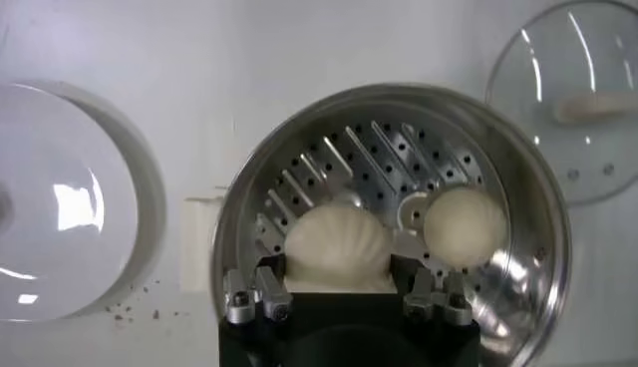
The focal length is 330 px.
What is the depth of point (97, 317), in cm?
49.0
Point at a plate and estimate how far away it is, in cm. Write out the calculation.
Pixel: (67, 188)
Edge pixels: (69, 102), (69, 314)
Size in pixels = 314 - 102 = 212 px
Actual size ≈ 29.2 cm
Distance from the camera = focal length × actual size / size in pixels = 330 × 29.2 / 212 = 45.5 cm
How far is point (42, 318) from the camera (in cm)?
45.9
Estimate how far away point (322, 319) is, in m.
0.148
